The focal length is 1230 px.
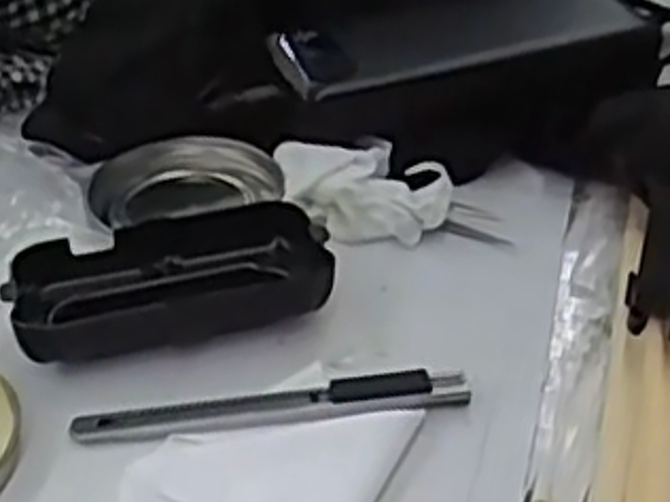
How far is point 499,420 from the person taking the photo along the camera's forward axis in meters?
0.399

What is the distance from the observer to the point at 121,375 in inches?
15.89

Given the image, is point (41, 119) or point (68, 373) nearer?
point (68, 373)

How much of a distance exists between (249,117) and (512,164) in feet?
0.365

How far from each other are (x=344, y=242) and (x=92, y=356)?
118 mm

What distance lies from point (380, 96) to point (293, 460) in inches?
6.88

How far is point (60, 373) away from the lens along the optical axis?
0.404 m

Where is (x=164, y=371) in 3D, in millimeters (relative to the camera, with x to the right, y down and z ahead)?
(-57, 40, 406)

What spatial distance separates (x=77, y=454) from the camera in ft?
1.247

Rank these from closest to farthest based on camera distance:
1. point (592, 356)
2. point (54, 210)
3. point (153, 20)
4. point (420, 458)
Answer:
point (420, 458) → point (592, 356) → point (54, 210) → point (153, 20)

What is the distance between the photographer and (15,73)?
0.549 meters

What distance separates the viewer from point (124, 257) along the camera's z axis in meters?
0.442

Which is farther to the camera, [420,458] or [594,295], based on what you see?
[594,295]

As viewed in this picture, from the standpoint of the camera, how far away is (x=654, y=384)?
0.398m

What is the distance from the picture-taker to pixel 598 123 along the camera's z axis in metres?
0.500

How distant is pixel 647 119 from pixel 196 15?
0.211m

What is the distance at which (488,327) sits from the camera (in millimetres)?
443

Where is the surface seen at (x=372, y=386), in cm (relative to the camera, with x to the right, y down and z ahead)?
(1.2, 4.3, 39.4)

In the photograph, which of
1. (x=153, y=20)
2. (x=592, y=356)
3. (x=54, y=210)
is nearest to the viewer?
(x=592, y=356)

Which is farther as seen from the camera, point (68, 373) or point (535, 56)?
point (535, 56)

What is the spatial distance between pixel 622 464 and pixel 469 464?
1.75 inches

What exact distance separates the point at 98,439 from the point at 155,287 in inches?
2.98

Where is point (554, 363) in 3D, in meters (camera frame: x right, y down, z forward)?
(0.074, 0.038, 0.424)
